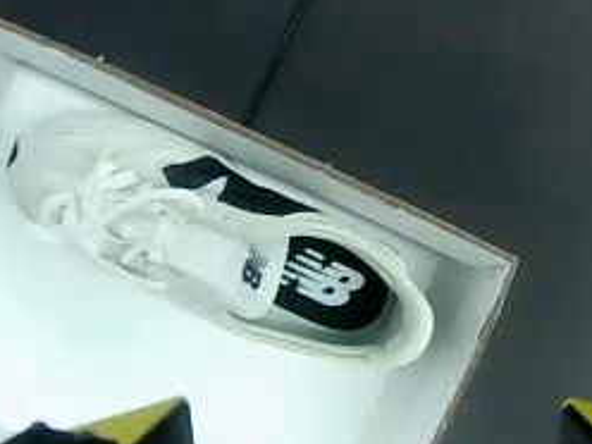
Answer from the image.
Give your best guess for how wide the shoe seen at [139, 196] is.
8.3 centimeters
